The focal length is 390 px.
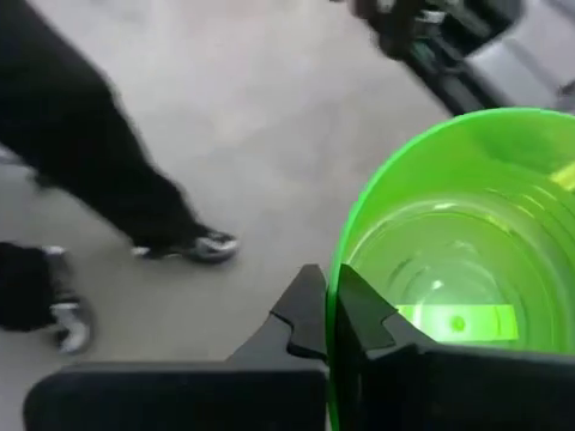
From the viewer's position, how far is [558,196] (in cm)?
14.0

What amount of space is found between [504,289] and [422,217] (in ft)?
0.14

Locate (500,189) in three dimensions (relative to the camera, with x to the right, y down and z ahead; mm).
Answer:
(78, -9, 144)

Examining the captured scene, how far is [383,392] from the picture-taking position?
0.06 meters

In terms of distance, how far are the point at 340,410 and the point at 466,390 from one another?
4.9 centimetres

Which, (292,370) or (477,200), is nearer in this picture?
(292,370)

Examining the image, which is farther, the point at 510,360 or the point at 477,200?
the point at 477,200

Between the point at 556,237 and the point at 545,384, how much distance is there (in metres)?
0.13

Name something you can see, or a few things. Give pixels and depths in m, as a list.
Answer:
- smallest bright green bowl (488,275): 0.148 m

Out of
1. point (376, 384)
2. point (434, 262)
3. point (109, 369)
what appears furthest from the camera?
point (434, 262)

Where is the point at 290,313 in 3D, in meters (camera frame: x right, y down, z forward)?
(0.000, 0.019, 0.074)

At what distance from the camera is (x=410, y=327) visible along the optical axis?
0.230ft

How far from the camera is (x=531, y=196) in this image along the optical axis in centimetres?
14.4

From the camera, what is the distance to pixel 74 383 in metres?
0.03

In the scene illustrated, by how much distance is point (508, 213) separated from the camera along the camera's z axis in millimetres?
148

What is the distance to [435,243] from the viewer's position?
5.79 inches

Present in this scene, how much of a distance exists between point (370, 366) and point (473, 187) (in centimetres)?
10.5

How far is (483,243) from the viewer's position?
14.9 centimetres
